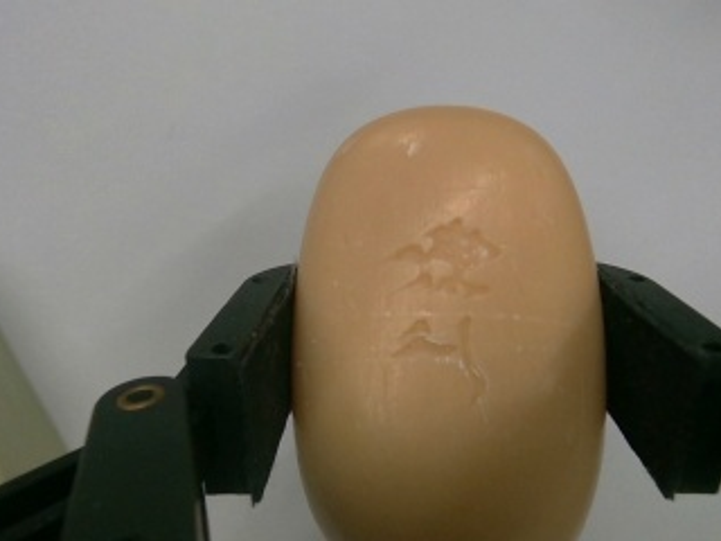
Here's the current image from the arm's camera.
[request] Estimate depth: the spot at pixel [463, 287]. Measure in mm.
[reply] Roughly 76 millimeters.
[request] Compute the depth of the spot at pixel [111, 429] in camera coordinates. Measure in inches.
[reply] Roughly 2.4 inches.
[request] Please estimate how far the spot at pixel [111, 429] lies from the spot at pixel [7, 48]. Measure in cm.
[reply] Roughly 25.4 centimeters.
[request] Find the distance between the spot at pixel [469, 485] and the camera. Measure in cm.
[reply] Roughly 7.0 centimeters.
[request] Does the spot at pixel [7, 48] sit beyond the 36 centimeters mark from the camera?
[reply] No.
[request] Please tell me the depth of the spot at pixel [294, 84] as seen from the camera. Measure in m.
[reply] Roughly 0.218 meters.
